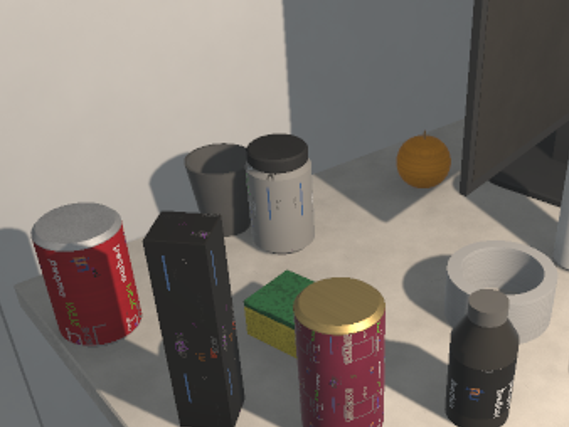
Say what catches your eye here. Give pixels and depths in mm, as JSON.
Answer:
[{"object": "bottle", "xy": [482, 363], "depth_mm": 586}, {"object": "jar", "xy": [280, 194], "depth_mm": 814}]

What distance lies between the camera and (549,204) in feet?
2.999

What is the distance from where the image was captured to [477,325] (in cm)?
58.6

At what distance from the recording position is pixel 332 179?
990mm

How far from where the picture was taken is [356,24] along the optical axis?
1.009 m

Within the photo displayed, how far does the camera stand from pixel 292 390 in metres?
0.679

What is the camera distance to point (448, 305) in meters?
0.736
